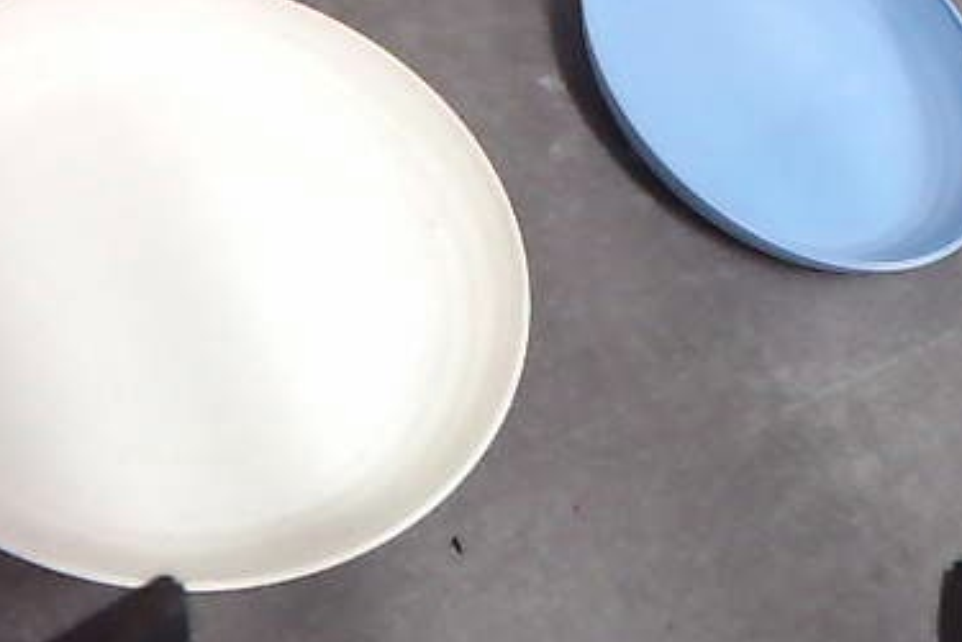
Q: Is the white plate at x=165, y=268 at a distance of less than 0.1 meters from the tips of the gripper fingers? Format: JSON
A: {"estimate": false}
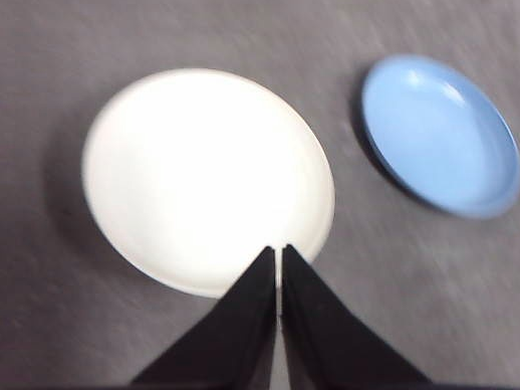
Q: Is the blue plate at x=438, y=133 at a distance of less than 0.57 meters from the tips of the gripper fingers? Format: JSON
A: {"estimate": true}
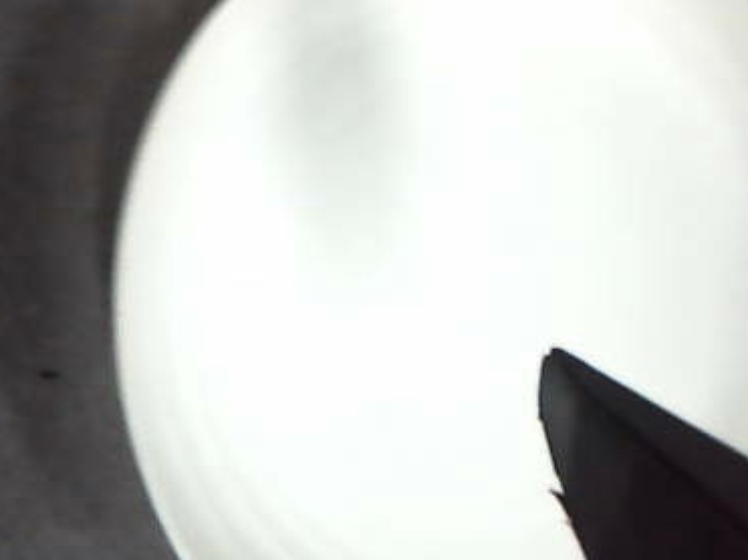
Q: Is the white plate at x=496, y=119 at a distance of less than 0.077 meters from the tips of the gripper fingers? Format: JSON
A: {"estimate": false}
